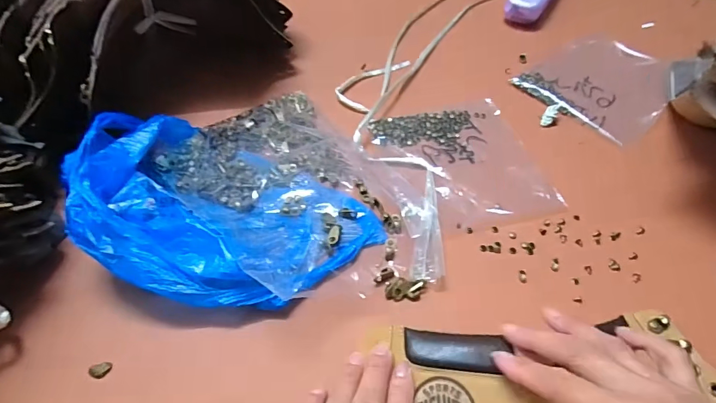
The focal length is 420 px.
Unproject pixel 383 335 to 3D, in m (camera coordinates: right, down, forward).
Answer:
(0.018, 0.093, 0.294)

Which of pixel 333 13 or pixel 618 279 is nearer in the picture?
pixel 618 279

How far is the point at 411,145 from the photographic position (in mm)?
417

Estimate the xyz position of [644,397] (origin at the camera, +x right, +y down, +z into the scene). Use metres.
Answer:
(0.139, 0.095, 0.205)

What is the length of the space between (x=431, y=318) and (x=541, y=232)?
0.13m

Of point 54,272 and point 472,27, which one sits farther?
point 472,27

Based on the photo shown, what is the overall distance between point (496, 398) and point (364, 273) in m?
0.12

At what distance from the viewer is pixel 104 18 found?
36.4 cm

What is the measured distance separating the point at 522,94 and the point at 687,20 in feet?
0.88

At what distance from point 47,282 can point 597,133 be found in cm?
51.0

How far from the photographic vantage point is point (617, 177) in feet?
1.28

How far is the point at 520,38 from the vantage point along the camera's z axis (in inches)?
21.00

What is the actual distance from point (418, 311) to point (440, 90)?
26.5 cm

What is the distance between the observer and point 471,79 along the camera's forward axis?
0.48 m

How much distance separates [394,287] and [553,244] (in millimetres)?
139

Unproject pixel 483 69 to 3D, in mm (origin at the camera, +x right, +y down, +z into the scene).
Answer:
(146, -154, 492)

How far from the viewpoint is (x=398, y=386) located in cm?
26.6

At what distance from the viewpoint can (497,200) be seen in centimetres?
37.5

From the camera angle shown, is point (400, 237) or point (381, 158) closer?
point (400, 237)

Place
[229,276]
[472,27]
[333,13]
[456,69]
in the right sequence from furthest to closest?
1. [333,13]
2. [472,27]
3. [456,69]
4. [229,276]

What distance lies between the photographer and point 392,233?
1.150 ft

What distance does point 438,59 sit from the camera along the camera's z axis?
499 mm

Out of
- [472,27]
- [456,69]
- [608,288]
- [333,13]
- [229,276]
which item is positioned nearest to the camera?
[229,276]
